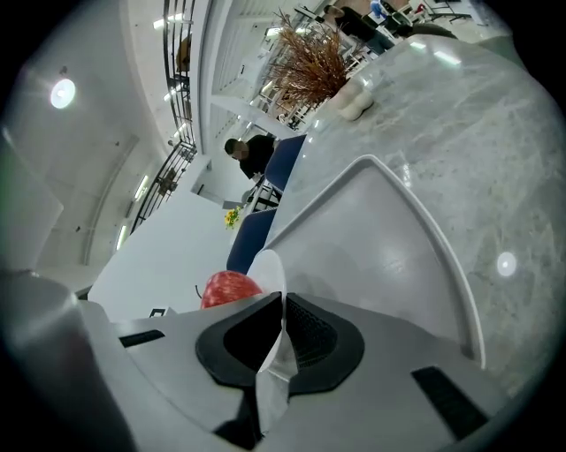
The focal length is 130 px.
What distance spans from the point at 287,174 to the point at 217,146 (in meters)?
5.396

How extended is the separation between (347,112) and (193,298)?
10.855 feet

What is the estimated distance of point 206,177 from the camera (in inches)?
179.78

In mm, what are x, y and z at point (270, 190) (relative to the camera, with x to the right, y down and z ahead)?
(-227, -674, 2214)

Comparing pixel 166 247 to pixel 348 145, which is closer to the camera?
pixel 348 145

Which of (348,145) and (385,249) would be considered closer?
(385,249)

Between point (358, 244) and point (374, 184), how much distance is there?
0.264 ft

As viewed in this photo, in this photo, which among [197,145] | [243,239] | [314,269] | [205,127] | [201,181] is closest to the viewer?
[314,269]

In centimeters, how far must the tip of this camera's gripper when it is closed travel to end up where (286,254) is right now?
17.4

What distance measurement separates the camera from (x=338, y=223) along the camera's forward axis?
18.3 cm

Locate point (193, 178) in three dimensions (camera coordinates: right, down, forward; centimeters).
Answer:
(-277.5, -157.5, 351.5)

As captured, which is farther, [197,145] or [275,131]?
[197,145]

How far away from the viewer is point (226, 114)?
11.336 feet

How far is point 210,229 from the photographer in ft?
8.650

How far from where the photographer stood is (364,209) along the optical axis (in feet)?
0.492

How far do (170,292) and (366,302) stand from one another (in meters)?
3.272

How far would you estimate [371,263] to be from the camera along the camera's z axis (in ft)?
0.398

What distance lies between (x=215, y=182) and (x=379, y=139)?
563.9 cm

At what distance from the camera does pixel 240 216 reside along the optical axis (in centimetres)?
118.6

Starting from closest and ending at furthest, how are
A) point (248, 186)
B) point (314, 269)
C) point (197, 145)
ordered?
1. point (314, 269)
2. point (197, 145)
3. point (248, 186)

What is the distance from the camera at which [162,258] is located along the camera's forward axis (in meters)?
2.092

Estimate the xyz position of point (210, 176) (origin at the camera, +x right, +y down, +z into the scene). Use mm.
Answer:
(-2844, -2110, 4665)

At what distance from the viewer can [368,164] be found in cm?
15.4

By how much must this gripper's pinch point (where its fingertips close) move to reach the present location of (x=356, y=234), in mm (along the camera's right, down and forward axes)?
(96, -47, 44)

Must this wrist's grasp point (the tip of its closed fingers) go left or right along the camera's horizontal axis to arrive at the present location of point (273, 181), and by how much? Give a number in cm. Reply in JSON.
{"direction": "left", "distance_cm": 4.0}

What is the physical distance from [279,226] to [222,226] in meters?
2.711

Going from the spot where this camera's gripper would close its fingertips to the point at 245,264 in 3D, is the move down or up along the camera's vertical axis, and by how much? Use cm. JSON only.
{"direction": "down", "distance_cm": 8.9}
